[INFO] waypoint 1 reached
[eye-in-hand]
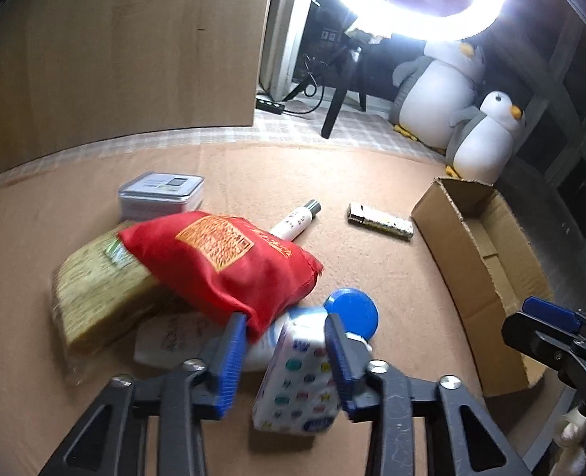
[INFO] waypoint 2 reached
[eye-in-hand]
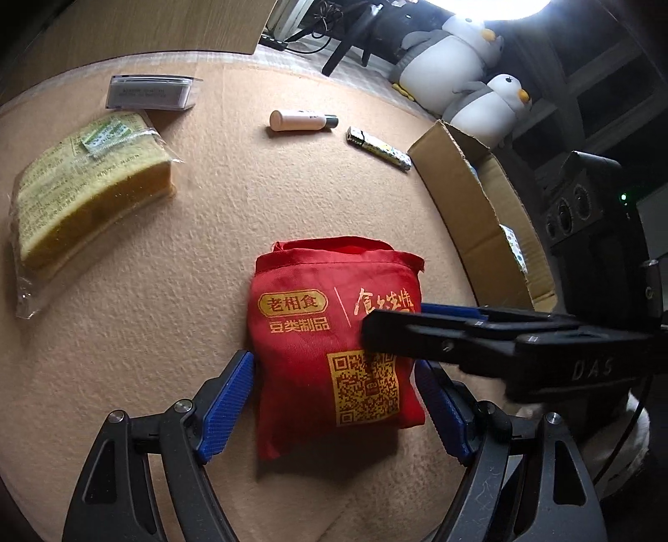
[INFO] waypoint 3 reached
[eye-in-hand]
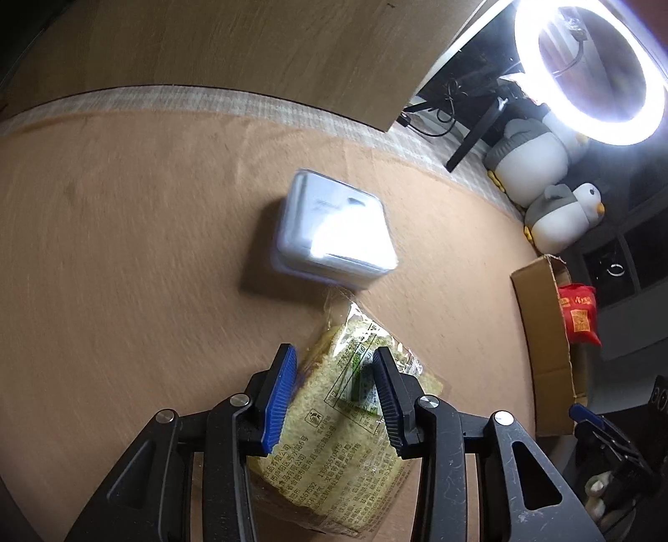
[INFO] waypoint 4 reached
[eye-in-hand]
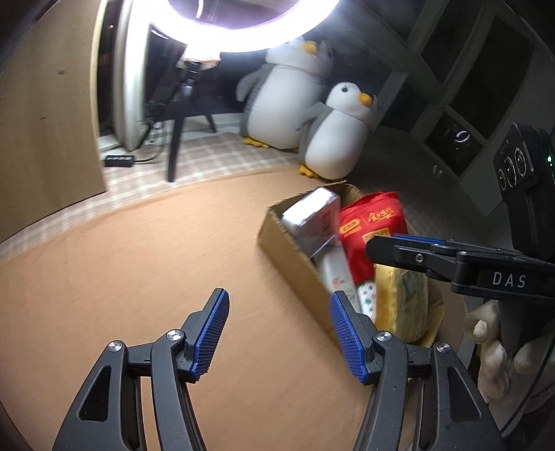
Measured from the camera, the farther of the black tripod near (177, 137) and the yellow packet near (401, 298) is the black tripod.
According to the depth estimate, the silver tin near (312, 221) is 226 mm from the camera.
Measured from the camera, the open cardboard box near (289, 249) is 235 mm away.
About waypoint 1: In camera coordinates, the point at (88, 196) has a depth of 224 mm.
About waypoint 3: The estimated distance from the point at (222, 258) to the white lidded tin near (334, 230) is 69 mm.
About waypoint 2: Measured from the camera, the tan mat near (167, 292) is 119 mm away.
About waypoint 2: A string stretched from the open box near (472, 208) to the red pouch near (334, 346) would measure 219 mm.
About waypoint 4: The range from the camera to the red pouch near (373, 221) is 265 mm.
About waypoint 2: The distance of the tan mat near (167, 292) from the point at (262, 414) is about 82 mm.
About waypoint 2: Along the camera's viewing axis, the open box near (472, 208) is 237 mm out.
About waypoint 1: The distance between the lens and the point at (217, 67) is 277 mm.
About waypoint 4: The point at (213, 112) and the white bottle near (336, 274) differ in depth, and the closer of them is the white bottle near (336, 274).
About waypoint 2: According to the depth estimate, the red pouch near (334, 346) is 114 mm from the camera.
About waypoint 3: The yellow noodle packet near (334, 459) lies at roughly 101 mm from the camera.
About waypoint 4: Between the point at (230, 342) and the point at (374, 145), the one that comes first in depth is the point at (230, 342).
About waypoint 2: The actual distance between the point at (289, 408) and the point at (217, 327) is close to 58 mm.
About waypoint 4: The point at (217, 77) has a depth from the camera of 386 mm.
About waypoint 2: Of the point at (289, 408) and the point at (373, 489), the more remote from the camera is the point at (373, 489).
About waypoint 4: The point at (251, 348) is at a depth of 202 mm.
